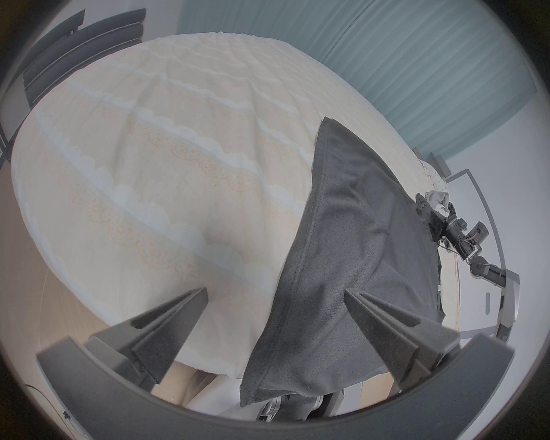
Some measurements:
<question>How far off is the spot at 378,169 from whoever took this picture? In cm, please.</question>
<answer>About 26.2 cm.</answer>
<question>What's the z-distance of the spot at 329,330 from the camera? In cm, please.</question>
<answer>About 10.4 cm.</answer>
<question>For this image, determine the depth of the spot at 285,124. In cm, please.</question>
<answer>Close to 18.3 cm.</answer>
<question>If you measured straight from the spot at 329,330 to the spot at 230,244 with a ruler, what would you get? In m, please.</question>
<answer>0.109 m</answer>
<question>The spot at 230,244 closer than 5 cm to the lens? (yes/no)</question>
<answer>No.</answer>
